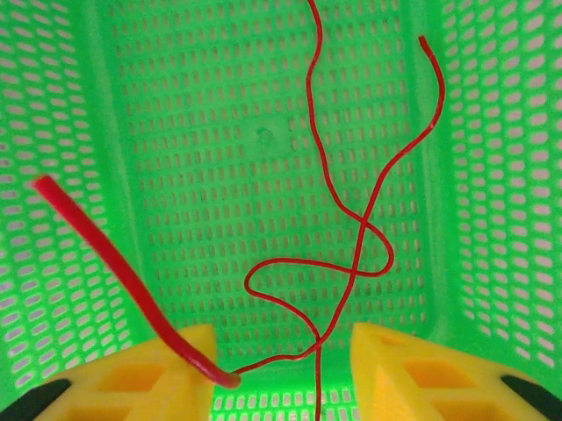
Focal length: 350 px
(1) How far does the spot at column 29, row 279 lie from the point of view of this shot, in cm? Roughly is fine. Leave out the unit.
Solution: 16
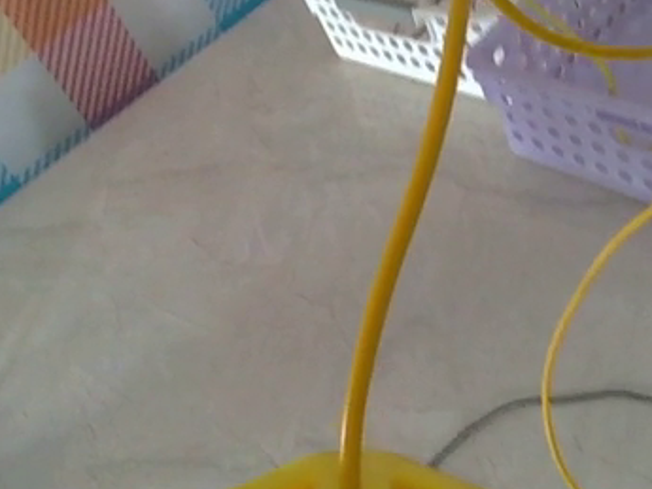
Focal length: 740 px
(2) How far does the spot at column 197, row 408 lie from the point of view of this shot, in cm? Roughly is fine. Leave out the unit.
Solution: 43
